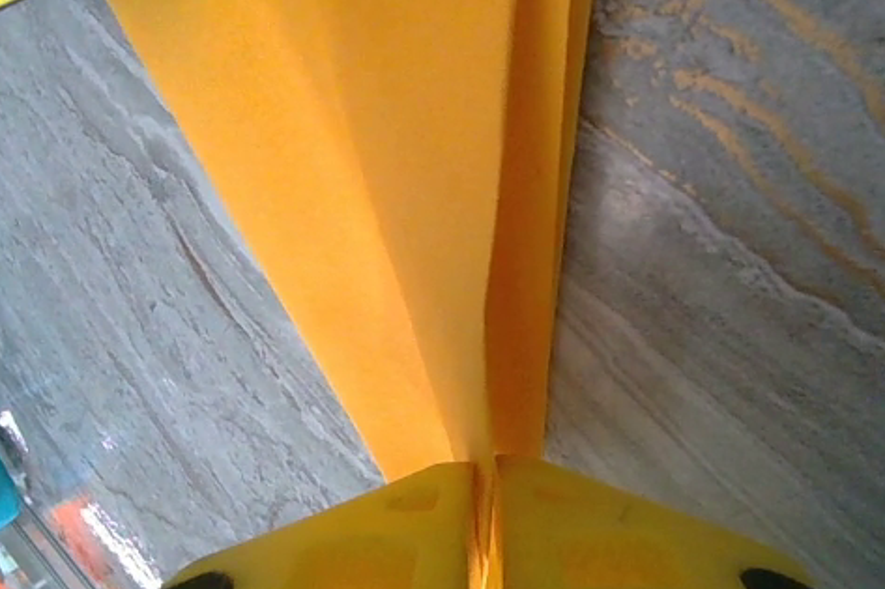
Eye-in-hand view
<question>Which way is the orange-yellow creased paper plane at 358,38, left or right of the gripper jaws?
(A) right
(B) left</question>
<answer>B</answer>
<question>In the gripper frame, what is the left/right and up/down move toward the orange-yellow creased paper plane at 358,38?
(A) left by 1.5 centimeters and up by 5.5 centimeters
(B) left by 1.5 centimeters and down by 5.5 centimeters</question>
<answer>A</answer>
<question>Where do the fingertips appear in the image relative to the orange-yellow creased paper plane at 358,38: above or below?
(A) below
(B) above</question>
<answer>A</answer>
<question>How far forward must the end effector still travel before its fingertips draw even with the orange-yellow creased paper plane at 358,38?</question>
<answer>1.4 centimeters.</answer>
